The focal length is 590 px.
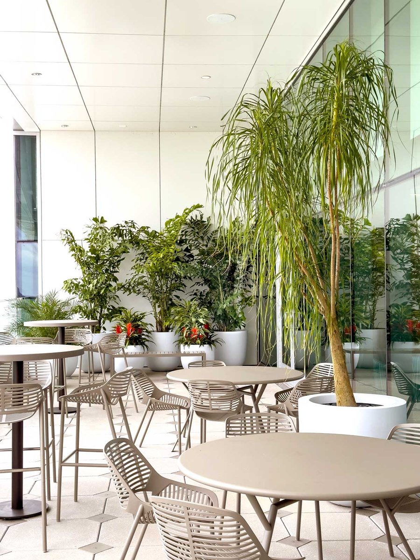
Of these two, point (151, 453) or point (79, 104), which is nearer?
point (151, 453)

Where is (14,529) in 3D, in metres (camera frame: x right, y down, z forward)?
(-1.14, 1.45, 3.42)

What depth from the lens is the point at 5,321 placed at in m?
9.71

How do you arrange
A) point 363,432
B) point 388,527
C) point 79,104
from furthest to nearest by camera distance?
point 79,104 → point 363,432 → point 388,527

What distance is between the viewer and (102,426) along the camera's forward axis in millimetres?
6070

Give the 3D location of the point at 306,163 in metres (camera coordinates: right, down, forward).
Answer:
(0.60, -0.73, 3.68)

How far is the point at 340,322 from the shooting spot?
5445mm

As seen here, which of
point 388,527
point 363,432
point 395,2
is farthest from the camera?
point 395,2

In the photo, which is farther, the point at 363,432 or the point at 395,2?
the point at 395,2

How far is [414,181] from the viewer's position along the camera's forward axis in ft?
13.4

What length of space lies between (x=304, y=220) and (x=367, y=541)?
1.91 meters

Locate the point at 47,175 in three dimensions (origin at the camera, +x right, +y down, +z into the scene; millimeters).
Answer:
(-2864, -1850, 10383)

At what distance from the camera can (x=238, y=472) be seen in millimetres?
2018

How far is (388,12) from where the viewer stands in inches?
180

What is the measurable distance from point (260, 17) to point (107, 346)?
12.9 ft

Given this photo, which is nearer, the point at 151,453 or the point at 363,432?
the point at 363,432

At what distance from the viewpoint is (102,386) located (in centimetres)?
377

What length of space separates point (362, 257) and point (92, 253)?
5830 millimetres

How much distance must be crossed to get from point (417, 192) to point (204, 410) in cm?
208

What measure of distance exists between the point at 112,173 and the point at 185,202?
1385 mm

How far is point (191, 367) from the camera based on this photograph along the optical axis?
543cm

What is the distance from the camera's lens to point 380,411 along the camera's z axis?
3371 mm

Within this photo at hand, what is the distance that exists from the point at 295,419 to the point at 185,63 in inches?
182
